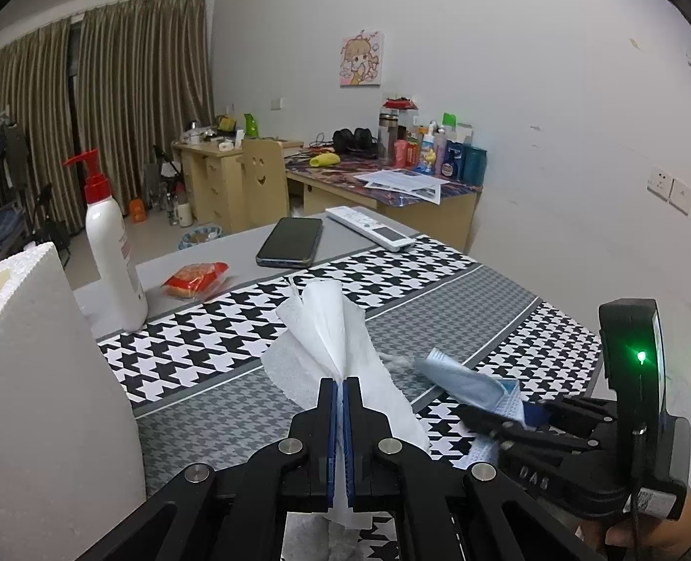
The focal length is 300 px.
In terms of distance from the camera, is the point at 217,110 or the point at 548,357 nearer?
the point at 548,357

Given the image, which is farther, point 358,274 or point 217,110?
point 217,110

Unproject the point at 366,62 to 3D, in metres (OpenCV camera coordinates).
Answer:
(0.109, -1.093, 1.221)

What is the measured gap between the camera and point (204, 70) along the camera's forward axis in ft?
8.689

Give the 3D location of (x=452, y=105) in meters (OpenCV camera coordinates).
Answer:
(0.423, -0.708, 1.006)

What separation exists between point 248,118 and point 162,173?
41.33 inches

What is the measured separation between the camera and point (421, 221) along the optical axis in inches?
33.42

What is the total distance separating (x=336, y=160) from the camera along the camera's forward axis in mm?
1065

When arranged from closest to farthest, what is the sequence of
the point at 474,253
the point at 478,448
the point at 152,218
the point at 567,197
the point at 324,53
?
the point at 478,448 → the point at 567,197 → the point at 474,253 → the point at 324,53 → the point at 152,218

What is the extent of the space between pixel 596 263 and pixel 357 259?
902 mm

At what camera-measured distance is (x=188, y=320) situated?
0.975ft

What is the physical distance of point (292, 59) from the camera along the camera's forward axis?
1.622 meters

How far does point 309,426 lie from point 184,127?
3859 millimetres

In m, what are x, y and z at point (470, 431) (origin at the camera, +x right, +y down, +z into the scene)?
(0.101, 0.118, 0.204)

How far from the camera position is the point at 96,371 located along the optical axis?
0.124m

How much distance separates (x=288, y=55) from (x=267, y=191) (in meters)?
1.343

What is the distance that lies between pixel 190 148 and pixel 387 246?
2.230 metres

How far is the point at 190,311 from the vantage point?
0.312 m

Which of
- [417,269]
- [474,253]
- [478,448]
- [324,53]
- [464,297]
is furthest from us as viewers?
[324,53]

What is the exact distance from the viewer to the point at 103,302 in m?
0.313

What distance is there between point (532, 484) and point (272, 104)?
2.465 m

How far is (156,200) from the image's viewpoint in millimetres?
2723

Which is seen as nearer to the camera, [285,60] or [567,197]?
[567,197]
